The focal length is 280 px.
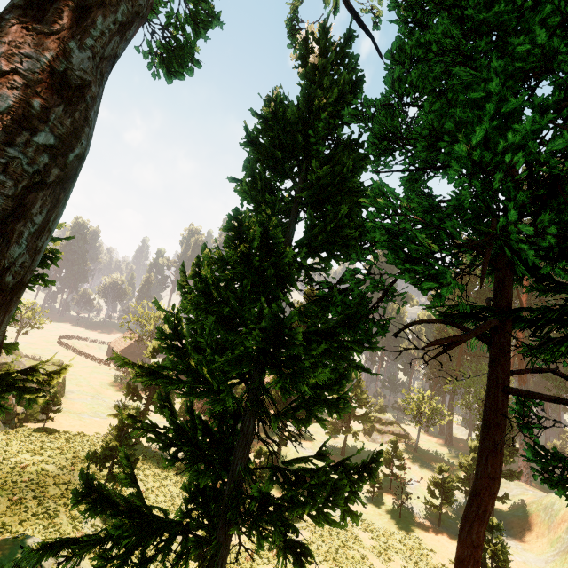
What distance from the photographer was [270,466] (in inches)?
361

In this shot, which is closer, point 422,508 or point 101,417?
point 422,508

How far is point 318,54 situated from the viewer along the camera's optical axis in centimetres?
1073

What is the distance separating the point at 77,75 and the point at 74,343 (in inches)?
3749

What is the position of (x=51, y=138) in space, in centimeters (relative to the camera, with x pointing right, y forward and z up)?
(-267, 327, 168)

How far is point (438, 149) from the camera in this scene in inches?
324

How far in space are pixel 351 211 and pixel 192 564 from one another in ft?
81.4

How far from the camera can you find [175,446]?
867 centimetres

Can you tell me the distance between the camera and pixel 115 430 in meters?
20.2

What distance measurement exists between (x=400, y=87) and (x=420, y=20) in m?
3.88

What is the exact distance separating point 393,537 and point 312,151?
3539 cm

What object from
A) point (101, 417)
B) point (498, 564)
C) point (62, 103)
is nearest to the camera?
point (62, 103)

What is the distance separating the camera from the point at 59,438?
24594mm

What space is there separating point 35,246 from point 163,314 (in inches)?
2556

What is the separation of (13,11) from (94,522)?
2401cm

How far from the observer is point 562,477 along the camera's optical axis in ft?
26.0

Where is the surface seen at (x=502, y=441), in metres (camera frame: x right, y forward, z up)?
(5.96, 7.73, -4.29)

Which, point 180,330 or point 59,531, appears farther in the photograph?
point 59,531

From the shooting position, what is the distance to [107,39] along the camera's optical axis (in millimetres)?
4020

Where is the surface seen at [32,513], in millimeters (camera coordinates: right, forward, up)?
(-13718, 15484, -12508)

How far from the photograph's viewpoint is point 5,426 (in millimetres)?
24672

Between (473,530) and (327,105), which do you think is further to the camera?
(327,105)

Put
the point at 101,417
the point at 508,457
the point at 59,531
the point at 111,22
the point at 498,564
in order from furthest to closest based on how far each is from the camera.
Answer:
1. the point at 101,417
2. the point at 508,457
3. the point at 498,564
4. the point at 59,531
5. the point at 111,22
